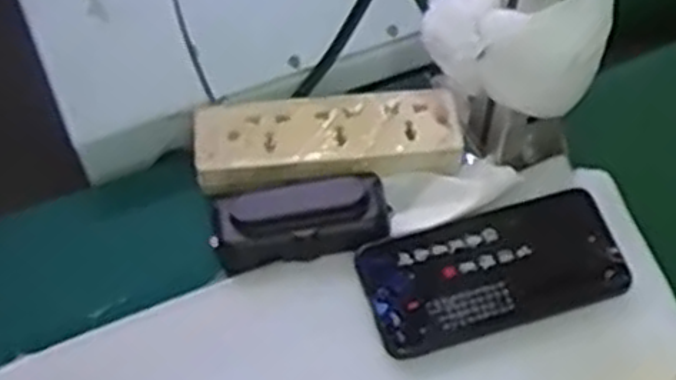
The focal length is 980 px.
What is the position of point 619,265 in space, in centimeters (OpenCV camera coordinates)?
(16.9, 4.5, 58.0)

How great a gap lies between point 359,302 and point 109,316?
15.1 cm

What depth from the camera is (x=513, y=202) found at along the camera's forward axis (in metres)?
0.61

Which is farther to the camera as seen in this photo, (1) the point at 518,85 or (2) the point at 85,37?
(2) the point at 85,37

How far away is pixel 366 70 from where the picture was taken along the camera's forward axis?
26.45 inches

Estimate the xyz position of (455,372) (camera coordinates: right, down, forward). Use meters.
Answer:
(0.067, 0.105, 0.555)

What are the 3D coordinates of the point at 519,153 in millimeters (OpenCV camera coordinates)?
(117, -23, 626)

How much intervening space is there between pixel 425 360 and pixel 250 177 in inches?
6.28

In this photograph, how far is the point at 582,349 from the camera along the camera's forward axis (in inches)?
21.93

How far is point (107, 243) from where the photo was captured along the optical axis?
2.028ft

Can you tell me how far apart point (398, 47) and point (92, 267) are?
0.822ft

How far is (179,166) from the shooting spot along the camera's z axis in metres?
0.65

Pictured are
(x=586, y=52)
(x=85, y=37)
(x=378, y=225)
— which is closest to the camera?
(x=586, y=52)

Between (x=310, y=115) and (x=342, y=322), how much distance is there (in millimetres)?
145

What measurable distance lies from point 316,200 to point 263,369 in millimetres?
109

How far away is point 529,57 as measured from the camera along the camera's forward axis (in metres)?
0.53

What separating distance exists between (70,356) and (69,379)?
0.01 metres

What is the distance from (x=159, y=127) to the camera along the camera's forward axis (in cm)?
64.5

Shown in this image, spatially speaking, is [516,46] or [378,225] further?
[378,225]

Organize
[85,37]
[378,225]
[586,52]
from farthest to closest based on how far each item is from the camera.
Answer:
[85,37] > [378,225] > [586,52]

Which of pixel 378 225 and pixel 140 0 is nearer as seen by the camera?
pixel 378 225

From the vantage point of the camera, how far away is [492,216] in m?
0.60

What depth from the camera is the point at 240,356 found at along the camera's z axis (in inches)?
21.94
